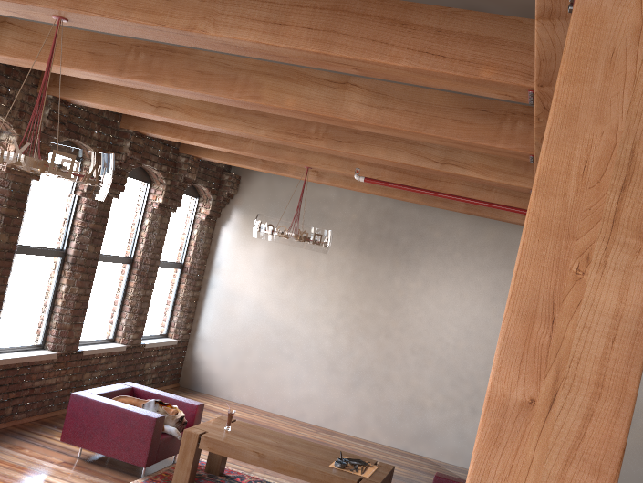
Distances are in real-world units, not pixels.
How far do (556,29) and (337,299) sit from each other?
891 cm

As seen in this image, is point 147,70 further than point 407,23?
Yes

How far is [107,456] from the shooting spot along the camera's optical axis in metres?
7.10

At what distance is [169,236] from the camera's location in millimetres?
10749

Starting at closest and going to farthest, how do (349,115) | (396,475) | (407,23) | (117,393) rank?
(407,23) < (349,115) < (117,393) < (396,475)

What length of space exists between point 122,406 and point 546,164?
6.10 m

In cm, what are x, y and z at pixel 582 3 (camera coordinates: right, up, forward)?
(55, 50, 170)

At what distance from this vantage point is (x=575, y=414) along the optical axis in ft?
5.40

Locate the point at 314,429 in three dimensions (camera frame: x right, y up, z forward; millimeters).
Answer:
(-97, -2505, 10767)

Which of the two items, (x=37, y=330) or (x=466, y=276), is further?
(x=466, y=276)

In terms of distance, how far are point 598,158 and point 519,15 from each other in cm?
167

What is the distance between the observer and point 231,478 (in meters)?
7.71

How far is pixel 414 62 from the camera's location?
3.29 metres

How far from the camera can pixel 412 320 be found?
426 inches

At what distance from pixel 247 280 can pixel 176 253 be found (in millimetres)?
1087

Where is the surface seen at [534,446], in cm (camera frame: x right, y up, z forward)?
(44, -42, 166)

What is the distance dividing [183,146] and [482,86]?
23.1 ft

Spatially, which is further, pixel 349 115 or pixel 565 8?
pixel 349 115

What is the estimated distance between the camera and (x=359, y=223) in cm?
1110

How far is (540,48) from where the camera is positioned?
253 cm

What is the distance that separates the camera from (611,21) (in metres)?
1.69

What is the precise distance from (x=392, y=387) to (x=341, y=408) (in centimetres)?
77

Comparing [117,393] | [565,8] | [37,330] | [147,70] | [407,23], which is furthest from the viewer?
[37,330]
